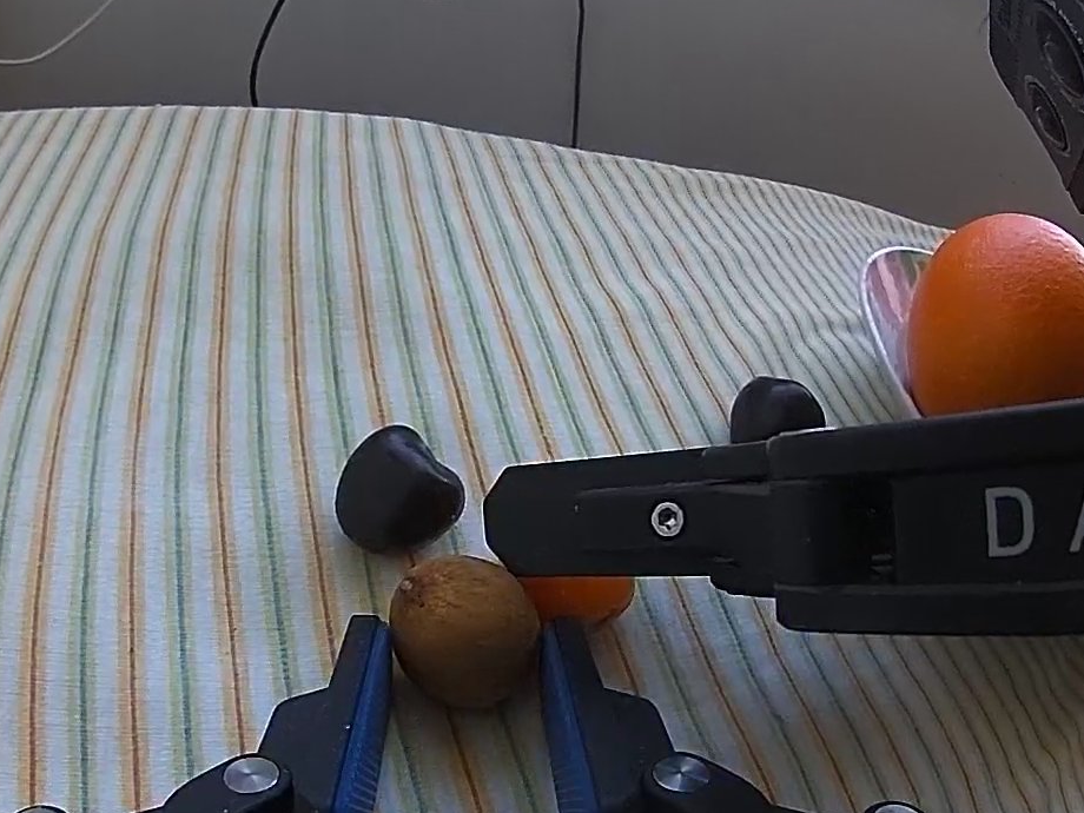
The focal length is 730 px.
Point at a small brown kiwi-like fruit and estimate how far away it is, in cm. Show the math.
Position in the image: (463, 622)
Edges: (464, 556), (464, 708)
Span in the image = 708 − 556 = 152 px
Physical span ≈ 2.6 cm
Depth = focal length × physical span / span in the image = 730 × 2.6 / 152 = 12.5 cm
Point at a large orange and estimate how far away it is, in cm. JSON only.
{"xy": [1012, 318], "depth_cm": 12.8}
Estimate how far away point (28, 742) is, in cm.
10.0
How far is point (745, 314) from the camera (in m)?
0.230
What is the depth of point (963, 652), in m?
0.154
